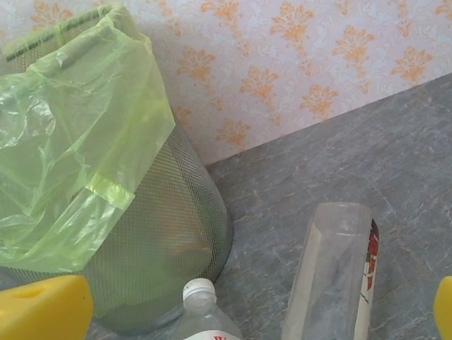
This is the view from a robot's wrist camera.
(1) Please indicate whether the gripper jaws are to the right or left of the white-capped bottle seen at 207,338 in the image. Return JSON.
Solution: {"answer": "right"}
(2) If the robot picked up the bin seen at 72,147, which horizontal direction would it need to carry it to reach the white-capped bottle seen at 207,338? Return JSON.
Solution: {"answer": "right"}
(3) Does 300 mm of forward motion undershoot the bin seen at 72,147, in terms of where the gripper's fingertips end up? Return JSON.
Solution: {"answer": false}
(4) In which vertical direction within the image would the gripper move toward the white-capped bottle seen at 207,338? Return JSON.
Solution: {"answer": "down"}
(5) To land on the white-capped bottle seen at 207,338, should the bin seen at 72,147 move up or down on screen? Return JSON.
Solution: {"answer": "down"}
